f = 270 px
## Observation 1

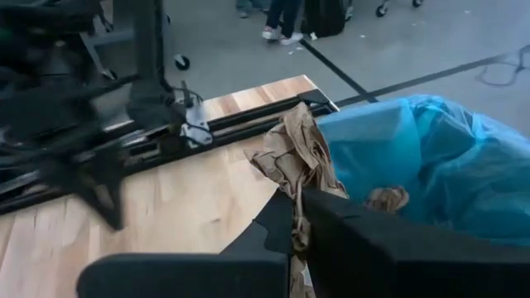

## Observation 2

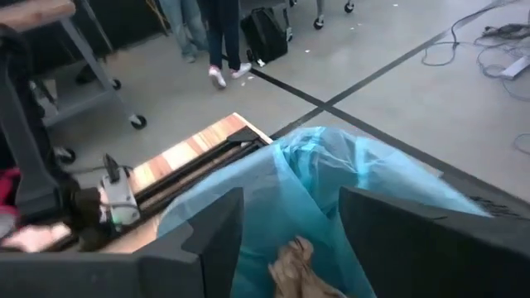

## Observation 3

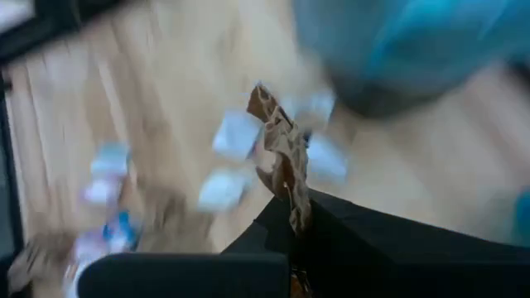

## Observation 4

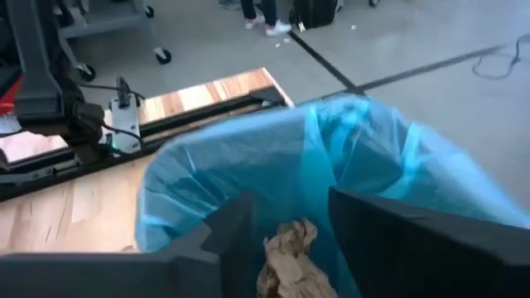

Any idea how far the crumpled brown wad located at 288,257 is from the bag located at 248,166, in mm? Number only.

89

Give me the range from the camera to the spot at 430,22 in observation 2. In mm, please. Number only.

2812

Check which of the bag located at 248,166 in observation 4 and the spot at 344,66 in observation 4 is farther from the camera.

spot at 344,66 in observation 4

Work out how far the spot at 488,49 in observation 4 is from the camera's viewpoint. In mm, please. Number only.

2302

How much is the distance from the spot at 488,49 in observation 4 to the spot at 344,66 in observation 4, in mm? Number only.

1296

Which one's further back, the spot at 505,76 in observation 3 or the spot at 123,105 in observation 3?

spot at 123,105 in observation 3

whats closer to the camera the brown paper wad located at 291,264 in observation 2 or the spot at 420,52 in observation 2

brown paper wad located at 291,264 in observation 2

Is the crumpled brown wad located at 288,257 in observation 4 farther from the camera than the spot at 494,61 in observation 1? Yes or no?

No

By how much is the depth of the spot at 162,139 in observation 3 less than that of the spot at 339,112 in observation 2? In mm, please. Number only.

1588

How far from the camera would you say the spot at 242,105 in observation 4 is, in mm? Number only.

578

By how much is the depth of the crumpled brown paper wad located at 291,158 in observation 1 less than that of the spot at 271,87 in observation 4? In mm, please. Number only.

500

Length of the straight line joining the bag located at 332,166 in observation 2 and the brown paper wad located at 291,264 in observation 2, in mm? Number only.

110

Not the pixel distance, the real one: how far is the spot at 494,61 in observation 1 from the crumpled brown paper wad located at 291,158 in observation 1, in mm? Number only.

3116

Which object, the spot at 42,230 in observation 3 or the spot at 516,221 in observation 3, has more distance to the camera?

spot at 42,230 in observation 3

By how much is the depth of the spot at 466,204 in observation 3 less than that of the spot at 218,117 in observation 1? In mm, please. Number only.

349

